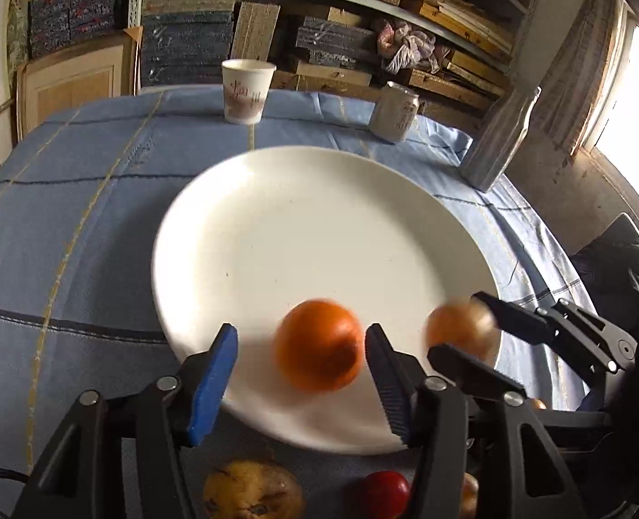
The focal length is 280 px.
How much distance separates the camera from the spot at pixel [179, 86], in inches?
The depth is 35.8 in.
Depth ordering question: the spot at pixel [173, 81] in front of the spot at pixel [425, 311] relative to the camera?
nope
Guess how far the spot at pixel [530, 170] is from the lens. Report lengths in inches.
The camera is 45.5 in from the spot at pixel [530, 170].
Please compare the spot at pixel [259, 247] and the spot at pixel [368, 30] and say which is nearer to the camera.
Closer: the spot at pixel [259, 247]
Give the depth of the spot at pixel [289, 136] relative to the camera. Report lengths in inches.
Estimated at 13.4 in.
